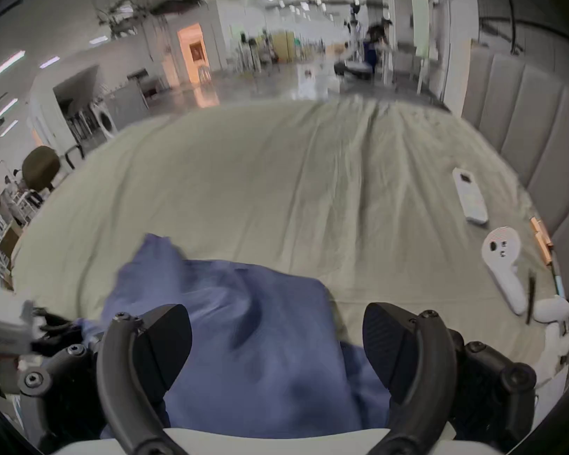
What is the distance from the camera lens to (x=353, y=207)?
0.812 ft

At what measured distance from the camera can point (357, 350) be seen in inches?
5.93

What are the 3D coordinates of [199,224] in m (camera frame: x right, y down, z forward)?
(-0.117, -0.004, 0.259)

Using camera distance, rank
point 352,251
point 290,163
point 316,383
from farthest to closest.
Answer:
point 290,163 → point 352,251 → point 316,383

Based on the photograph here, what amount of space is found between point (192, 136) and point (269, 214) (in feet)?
1.149

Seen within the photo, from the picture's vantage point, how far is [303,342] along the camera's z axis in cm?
15.5

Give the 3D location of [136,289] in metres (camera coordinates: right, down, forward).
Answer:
(-0.190, 0.084, 0.203)

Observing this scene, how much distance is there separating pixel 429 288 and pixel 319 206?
0.168 m

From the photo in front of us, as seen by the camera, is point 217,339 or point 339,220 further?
point 339,220

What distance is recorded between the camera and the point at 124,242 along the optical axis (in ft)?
0.831

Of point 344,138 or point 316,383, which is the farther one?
point 344,138

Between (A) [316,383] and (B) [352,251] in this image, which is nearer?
(A) [316,383]

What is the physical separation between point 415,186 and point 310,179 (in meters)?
0.165

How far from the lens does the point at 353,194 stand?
260mm

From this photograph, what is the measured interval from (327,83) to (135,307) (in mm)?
2905

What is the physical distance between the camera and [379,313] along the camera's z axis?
0.295 feet

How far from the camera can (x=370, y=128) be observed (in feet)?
1.198

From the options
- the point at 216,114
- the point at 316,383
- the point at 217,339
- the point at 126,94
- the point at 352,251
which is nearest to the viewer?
the point at 316,383

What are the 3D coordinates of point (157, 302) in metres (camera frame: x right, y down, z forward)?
(-0.148, 0.091, 0.193)

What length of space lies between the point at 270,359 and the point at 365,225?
0.588 ft

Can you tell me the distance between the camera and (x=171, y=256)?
0.745 feet

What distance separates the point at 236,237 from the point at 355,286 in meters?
0.148

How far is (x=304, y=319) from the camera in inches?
6.56
